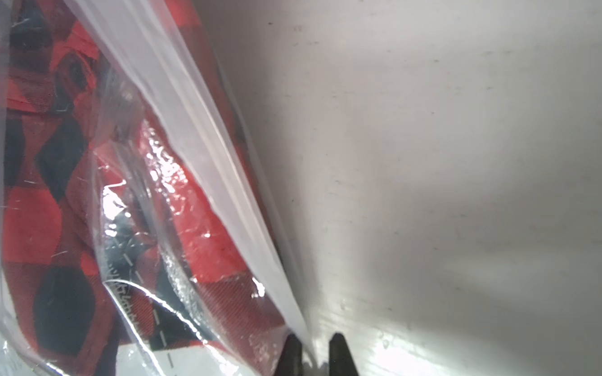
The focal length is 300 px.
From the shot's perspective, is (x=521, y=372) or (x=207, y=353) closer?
(x=521, y=372)

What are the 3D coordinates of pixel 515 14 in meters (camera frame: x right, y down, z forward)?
(0.068, -0.051, 0.091)

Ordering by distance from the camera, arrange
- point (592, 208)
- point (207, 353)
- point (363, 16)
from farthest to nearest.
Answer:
point (207, 353) > point (363, 16) > point (592, 208)

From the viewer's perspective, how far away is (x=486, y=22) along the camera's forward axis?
95 mm

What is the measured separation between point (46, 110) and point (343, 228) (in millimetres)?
142

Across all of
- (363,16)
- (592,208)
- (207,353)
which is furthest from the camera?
(207,353)

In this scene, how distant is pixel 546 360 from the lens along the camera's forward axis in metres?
0.10

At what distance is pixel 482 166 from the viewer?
9.9 centimetres

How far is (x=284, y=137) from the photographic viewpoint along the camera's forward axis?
0.422 ft

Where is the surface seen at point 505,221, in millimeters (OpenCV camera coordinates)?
(67, 10, 97)

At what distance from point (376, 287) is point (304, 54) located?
9.1 centimetres

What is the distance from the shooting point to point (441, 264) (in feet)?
0.35

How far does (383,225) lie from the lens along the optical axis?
115mm

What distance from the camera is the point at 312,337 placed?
13.1 centimetres

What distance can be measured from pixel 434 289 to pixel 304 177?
0.06 meters

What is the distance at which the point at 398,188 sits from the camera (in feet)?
0.36

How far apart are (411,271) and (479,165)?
42mm

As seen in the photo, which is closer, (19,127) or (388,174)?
(388,174)

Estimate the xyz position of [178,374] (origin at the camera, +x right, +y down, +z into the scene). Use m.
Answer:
(-0.061, 0.088, 0.158)

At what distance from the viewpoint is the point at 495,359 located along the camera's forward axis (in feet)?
0.33

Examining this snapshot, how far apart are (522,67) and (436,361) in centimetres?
9.8

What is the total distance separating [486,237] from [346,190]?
1.98 inches

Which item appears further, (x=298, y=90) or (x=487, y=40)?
(x=298, y=90)
